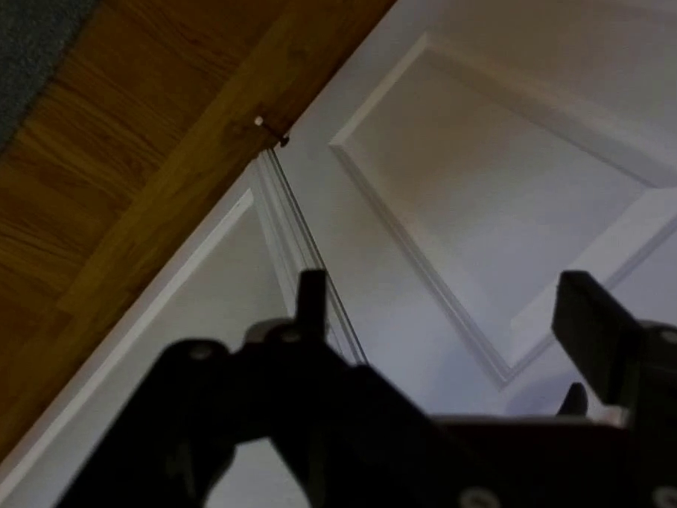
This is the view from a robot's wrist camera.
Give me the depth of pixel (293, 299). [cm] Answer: 76.3
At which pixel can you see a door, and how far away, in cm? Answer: (499, 201), 59.8 centimetres
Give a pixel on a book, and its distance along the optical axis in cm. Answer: not in this picture
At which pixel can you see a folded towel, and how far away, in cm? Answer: no folded towel in this image
